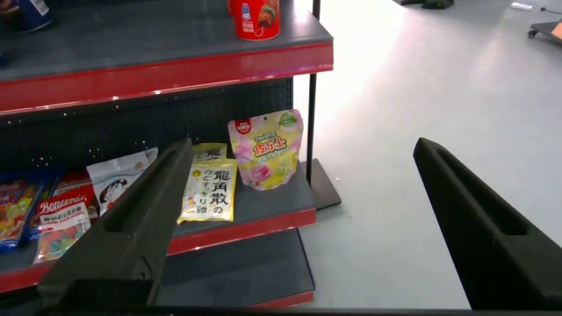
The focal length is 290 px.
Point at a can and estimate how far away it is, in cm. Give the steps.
Position in the image: (255, 12)
Edges: (234, 20), (279, 20)
Apparent span = 279 - 234 = 45 px
Real span ~ 6.2 cm
Depth = focal length * real span / apparent span = 290 * 6.2 / 45 = 40.0 cm
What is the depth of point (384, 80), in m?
2.173
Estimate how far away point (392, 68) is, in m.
2.290
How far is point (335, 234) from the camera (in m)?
1.284
